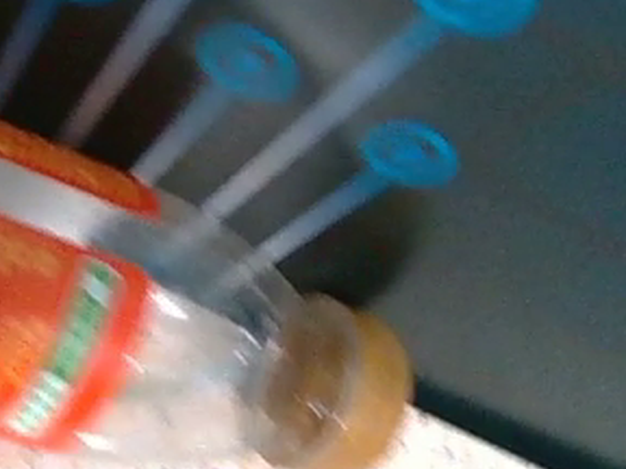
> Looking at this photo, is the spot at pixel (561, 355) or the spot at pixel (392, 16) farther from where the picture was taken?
the spot at pixel (561, 355)
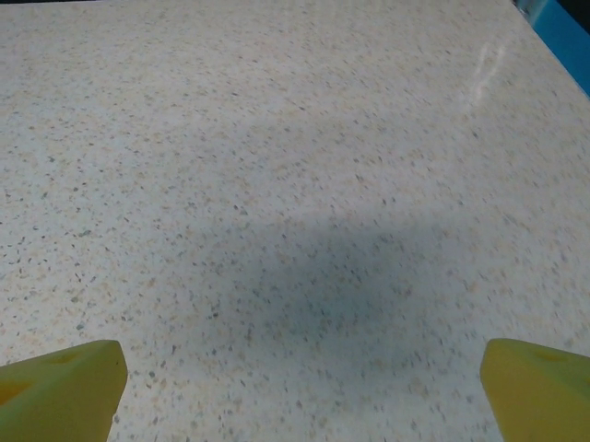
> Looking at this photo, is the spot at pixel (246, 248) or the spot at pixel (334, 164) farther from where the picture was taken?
the spot at pixel (334, 164)
